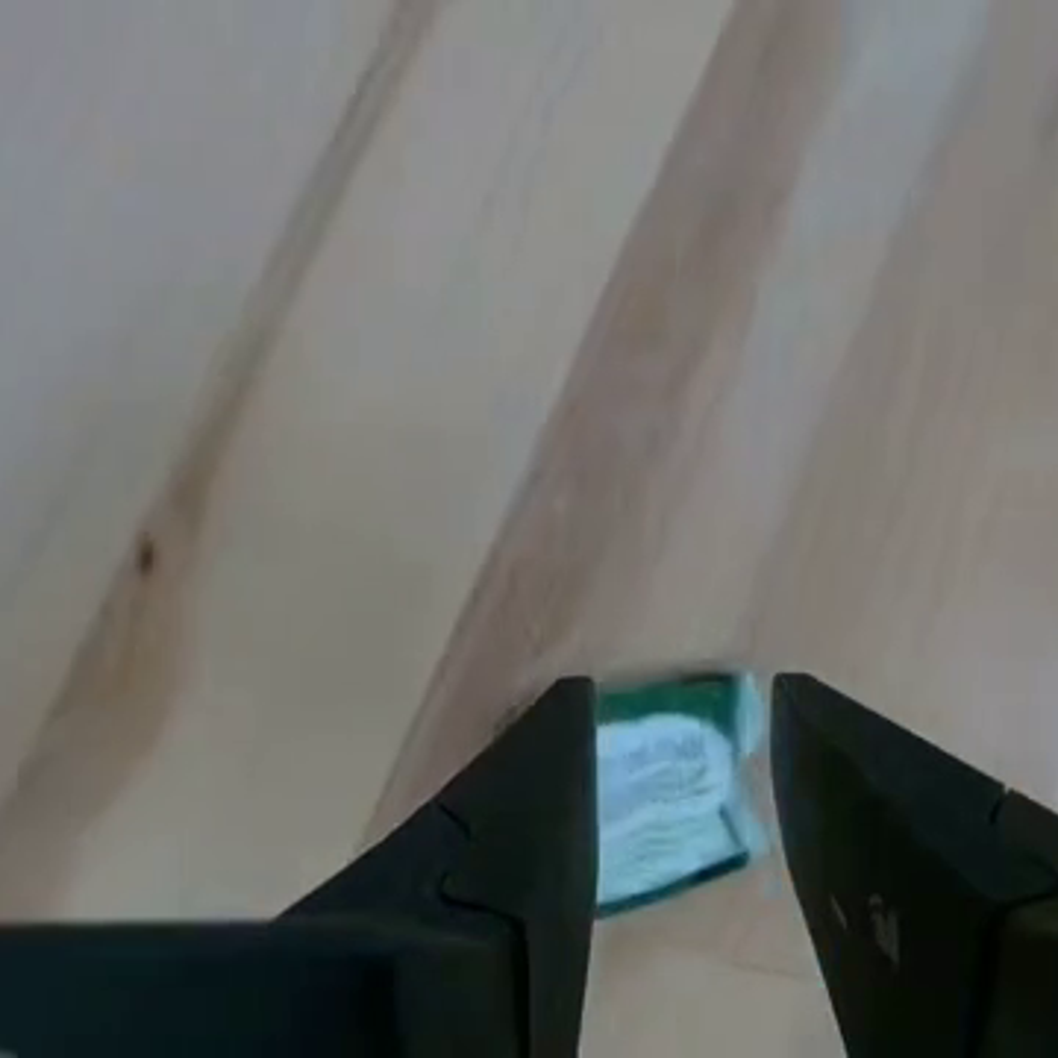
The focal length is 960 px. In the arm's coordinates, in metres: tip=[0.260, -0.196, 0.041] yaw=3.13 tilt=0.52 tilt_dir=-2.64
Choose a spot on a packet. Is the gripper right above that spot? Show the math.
Packet: pixel (668, 800)
Going straight down, the gripper lands at: (521, 630)
Error right in the image ≈ 0.025 m
Error up in the image ≈ -0.032 m
Image right, in the arm's axes = (cos(yaw), sin(yaw)) = (cos(3.13), sin(3.13)) = (-1.000, 0.012)
Image up, in the arm's axes = (-sin(yaw), cos(yaw)) = (-0.012, -1.000)
Move = error right · image right + error up · image up = 0.025 · (-1.000, 0.012) + (-0.032) · (-0.012, -1.000) = (-0.025, 0.032) m
Goal = tip + move = (0.260, -0.196) + (-0.025, 0.032) = (0.235, -0.164) m
Length of the move = √((-0.025)² + 0.032²) = 0.041 m
Lined up (within 0.02 m)? 0.041 ≥ 0.02, so no
